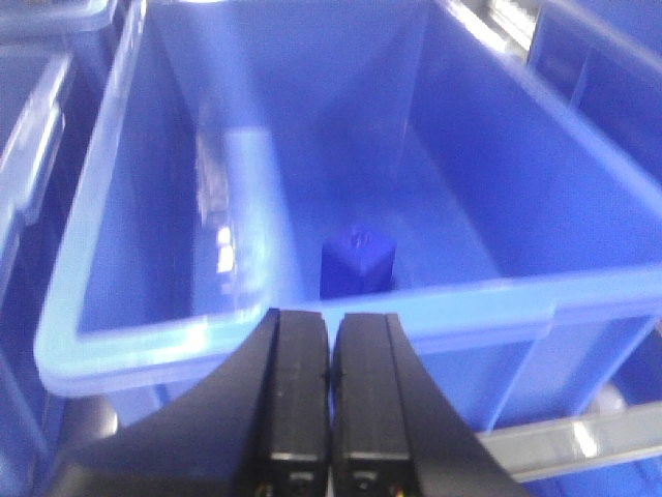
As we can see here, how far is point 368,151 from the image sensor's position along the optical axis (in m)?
0.644

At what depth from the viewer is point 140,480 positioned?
0.055m

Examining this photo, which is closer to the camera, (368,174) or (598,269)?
(598,269)

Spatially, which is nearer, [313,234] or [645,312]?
[645,312]

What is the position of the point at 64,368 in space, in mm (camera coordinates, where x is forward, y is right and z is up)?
(218, -109, -60)

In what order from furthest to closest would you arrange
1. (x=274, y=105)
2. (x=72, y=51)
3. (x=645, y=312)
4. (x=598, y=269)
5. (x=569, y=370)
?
(x=274, y=105), (x=72, y=51), (x=598, y=269), (x=569, y=370), (x=645, y=312)

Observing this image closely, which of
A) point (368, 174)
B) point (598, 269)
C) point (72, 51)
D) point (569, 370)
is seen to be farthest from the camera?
point (368, 174)

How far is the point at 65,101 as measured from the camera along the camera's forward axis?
420 millimetres

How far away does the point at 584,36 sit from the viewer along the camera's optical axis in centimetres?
54.7

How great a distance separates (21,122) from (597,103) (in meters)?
0.539

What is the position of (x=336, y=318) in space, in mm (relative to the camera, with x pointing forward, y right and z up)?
(240, 7, -43)

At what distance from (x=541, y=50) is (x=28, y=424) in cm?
64.4

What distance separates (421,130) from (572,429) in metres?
0.395

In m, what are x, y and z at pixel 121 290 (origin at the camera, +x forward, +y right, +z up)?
(0.308, -0.119, -0.038)

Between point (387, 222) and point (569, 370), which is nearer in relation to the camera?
point (569, 370)

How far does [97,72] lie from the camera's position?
1.606ft

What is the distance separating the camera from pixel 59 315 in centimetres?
23.7

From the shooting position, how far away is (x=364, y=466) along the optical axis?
0.072 meters

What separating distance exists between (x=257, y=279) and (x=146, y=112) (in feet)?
0.587

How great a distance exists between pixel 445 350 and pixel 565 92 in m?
0.448

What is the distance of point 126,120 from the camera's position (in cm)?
37.8

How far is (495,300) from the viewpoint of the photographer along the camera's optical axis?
0.254m

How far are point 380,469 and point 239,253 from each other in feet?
1.427
